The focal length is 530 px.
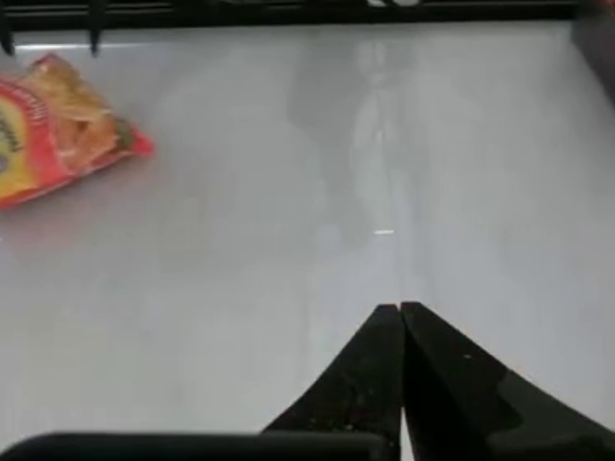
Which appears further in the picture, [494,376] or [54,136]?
[54,136]

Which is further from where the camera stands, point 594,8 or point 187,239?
point 594,8

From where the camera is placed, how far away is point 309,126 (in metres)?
0.43

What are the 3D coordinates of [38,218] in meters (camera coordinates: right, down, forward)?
(-0.184, -0.008, 0.376)

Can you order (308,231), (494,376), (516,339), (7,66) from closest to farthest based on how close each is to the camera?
(494,376), (516,339), (308,231), (7,66)

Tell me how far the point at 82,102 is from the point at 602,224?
1.263ft

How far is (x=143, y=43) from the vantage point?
0.52 meters

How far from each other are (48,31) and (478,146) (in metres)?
0.43

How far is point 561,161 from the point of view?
0.39 meters

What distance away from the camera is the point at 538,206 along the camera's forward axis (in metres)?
0.36

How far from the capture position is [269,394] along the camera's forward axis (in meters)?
0.29

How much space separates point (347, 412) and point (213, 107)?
41.3 cm

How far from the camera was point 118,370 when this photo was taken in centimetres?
30.0

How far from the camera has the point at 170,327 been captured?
0.32 m

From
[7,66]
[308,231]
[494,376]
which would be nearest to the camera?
[494,376]

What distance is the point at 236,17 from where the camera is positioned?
0.52 m

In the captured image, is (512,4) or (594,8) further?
(512,4)

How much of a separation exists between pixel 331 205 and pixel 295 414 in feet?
1.02

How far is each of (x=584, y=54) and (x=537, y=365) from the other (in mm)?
326

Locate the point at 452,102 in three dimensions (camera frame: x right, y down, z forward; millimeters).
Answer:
(122, -108, 440)

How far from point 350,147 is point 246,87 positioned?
11.9 cm

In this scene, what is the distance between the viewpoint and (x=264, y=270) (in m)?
0.34

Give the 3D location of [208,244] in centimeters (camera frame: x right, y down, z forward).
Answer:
(-6.4, 0.9, 35.4)
